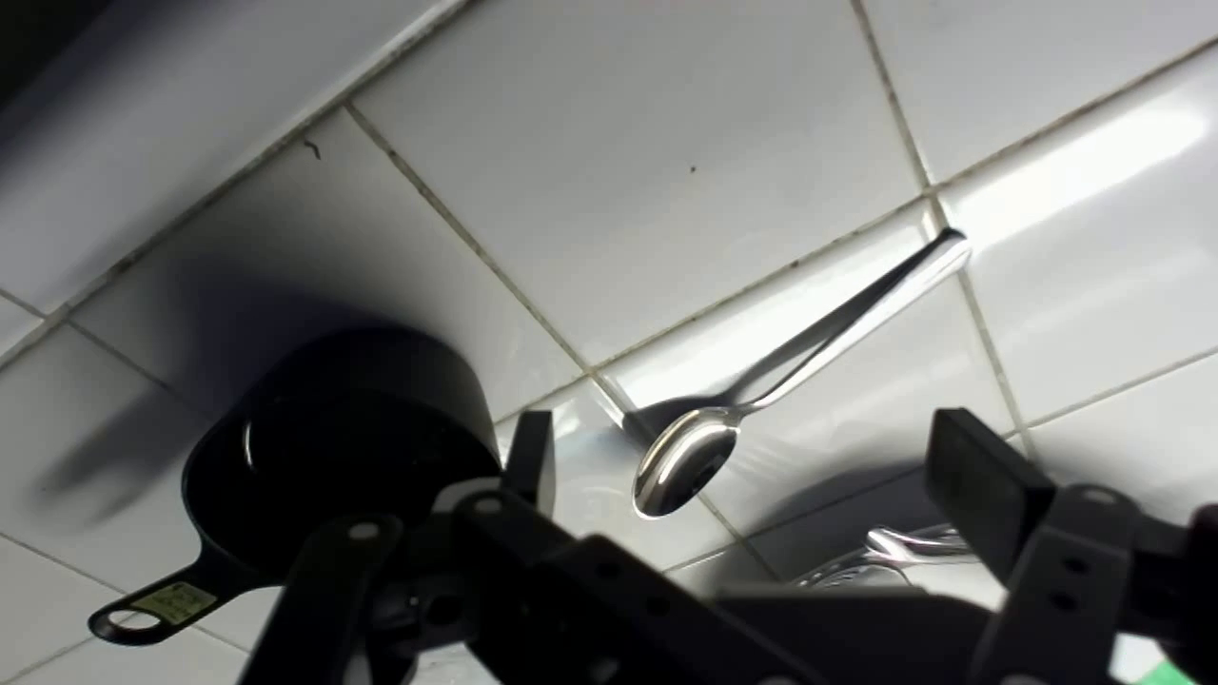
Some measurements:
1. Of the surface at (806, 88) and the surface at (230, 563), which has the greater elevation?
It's the surface at (230, 563).
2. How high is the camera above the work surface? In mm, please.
It's 164 mm up.
